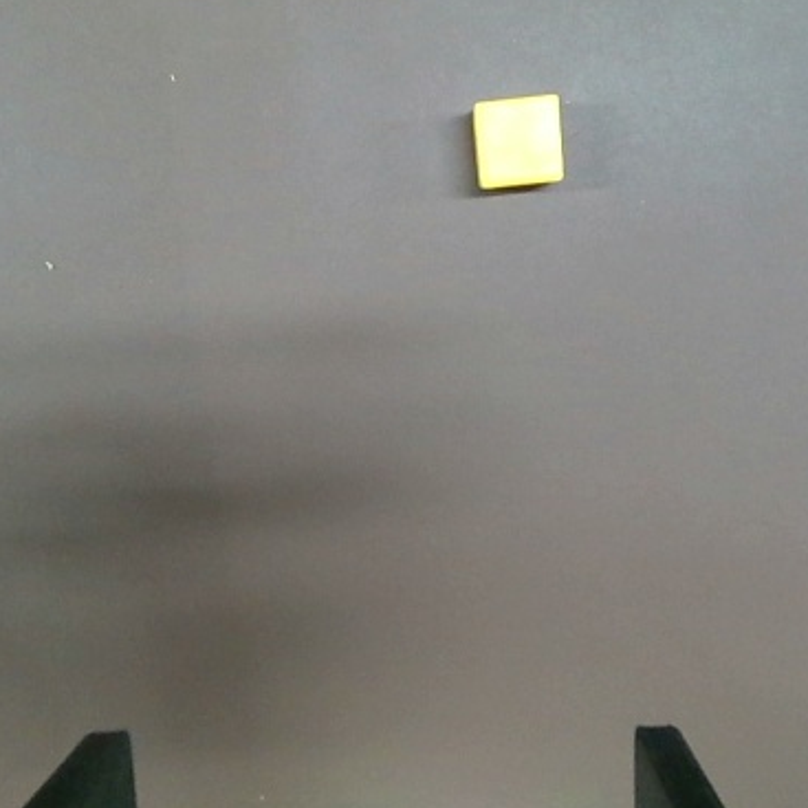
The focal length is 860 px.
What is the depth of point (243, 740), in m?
0.675
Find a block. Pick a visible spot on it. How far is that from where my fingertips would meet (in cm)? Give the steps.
Where the fingertips would meet: pixel (385, 743), depth ~ 16.4 cm
Block: pixel (518, 139), depth ~ 51.2 cm
Ahead = object depth - fingertip depth = 51.2 - 16.4 = 34.8 cm
Right of the fingertips ~ 5.7 cm
Down from the fingertips ~ -23.6 cm
Straight-line distance = sqrt(ahead**2 + right**2 + down**2) = sqrt(34.8**2 + 5.7**2 + (-23.6)**2) = 42.4 cm
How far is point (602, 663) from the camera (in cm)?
64.8
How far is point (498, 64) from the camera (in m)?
0.535
